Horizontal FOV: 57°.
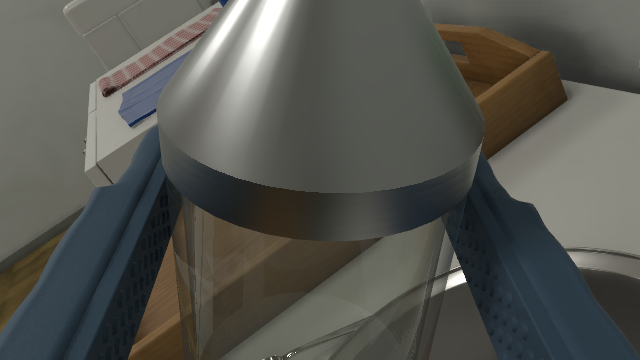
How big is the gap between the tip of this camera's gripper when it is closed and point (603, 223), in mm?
238

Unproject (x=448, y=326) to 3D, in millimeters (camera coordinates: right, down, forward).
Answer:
(52, 60, 241)

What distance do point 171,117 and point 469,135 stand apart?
0.186ft

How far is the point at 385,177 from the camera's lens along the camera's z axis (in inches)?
3.93

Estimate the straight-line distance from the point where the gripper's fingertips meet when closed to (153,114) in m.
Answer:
0.698

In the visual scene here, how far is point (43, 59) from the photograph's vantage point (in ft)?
10.154

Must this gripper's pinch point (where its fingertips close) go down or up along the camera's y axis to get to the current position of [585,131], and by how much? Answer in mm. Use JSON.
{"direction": "up", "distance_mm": 28}

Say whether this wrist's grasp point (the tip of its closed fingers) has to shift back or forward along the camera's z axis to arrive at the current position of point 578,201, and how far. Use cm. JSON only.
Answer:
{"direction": "forward", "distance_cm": 19.4}

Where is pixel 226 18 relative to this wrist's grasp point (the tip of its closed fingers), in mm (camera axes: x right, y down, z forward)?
(-15, -23, -59)

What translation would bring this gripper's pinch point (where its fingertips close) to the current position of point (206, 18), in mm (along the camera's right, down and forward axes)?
(-256, -360, 1171)

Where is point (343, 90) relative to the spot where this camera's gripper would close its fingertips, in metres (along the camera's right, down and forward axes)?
(0.006, -0.008, -0.069)

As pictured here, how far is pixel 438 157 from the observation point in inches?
4.13

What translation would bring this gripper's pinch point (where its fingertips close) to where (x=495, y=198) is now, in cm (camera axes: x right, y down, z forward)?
(4.1, 1.1, -3.6)

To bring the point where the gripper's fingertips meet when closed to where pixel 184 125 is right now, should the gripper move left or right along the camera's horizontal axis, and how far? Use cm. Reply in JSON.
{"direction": "left", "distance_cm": 2.3}

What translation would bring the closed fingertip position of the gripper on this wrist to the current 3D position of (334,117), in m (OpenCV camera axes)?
(0.004, -0.004, -0.069)

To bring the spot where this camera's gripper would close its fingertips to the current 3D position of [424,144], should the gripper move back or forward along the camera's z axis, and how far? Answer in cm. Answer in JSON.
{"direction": "back", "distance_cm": 6.5}

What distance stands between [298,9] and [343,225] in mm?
38

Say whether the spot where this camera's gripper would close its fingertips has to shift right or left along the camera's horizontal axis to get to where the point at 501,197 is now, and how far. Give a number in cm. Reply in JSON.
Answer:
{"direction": "right", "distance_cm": 4.3}

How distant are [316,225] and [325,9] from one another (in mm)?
37

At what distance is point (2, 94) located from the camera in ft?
10.094
